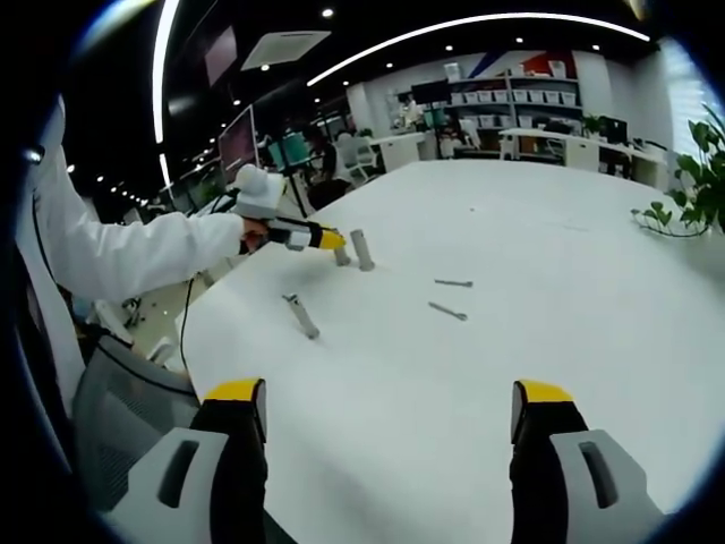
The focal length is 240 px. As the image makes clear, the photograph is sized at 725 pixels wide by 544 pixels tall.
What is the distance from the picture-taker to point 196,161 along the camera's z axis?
364.4 centimetres

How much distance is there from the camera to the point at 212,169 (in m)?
3.90

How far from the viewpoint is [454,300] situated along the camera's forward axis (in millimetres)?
281

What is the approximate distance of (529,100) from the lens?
9.785 feet

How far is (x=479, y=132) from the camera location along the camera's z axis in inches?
162.96

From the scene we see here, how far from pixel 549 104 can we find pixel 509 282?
5.13 meters

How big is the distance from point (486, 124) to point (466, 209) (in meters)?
5.09

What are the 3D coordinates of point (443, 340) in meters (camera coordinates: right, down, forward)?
(0.069, 0.066, 0.239)

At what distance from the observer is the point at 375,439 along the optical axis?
16.9 centimetres

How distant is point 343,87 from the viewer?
4.59m

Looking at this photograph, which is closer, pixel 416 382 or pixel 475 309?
pixel 416 382

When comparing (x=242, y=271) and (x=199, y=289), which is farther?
(x=199, y=289)

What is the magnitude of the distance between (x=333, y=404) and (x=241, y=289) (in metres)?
0.35

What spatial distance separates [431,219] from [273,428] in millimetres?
457

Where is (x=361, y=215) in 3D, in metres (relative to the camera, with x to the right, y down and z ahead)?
(-0.040, -0.158, 0.602)

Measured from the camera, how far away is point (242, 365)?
0.27 metres

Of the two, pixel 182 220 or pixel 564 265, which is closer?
pixel 182 220
